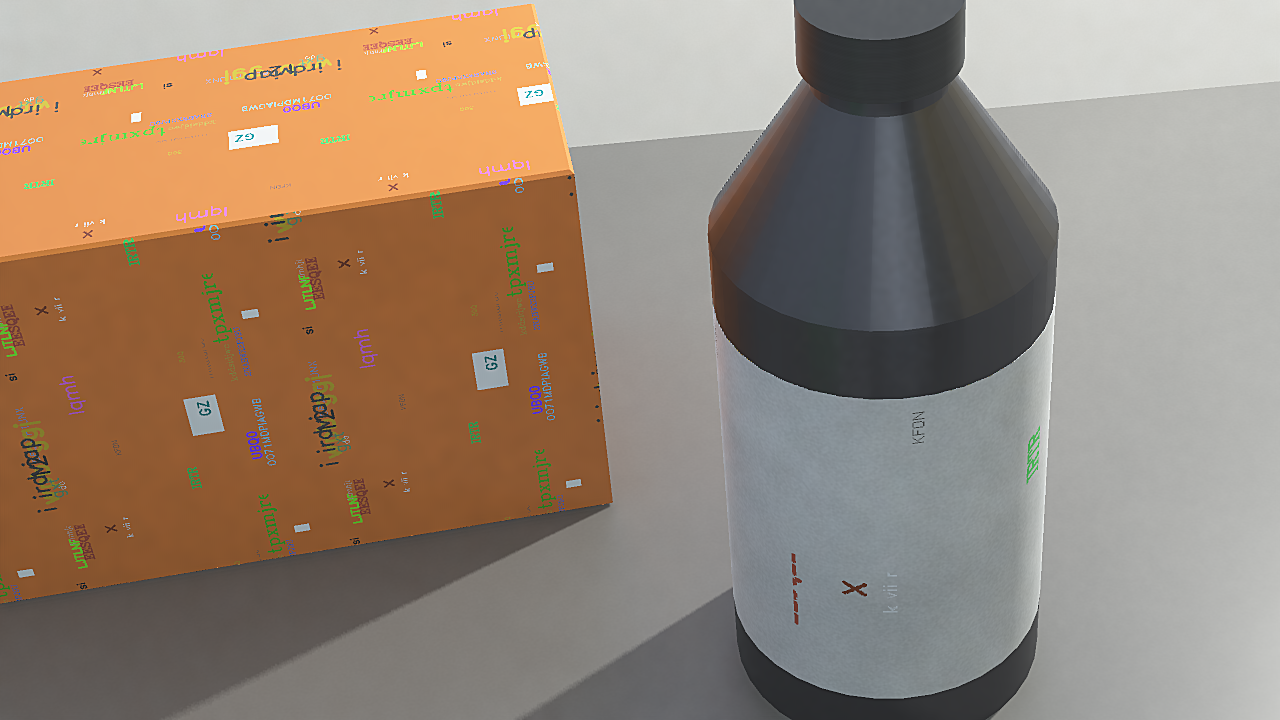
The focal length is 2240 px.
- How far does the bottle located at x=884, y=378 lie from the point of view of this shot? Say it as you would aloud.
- Forty centimetres
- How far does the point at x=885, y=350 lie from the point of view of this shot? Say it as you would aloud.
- Forty centimetres
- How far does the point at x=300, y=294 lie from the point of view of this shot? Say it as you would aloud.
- Forty-eight centimetres
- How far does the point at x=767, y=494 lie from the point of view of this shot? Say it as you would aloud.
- Forty-four centimetres
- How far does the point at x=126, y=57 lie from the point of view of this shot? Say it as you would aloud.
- Eighty-seven centimetres
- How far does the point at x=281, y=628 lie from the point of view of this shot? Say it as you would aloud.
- Fifty-one centimetres
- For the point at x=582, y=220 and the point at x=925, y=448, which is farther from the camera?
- The point at x=582, y=220
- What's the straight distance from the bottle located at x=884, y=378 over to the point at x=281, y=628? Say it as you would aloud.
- Seventeen centimetres
